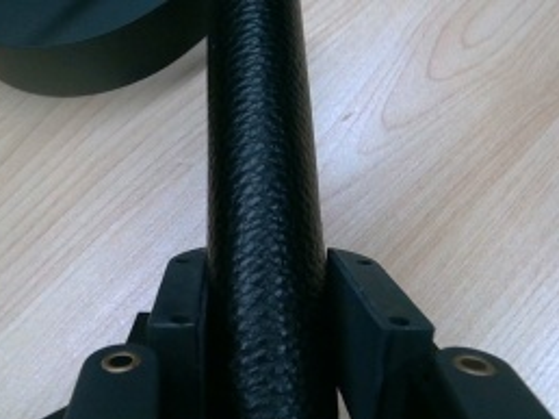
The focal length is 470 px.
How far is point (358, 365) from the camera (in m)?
0.083
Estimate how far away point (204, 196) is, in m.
0.192
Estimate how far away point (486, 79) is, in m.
0.189
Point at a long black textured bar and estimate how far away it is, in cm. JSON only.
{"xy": [271, 417], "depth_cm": 7.9}
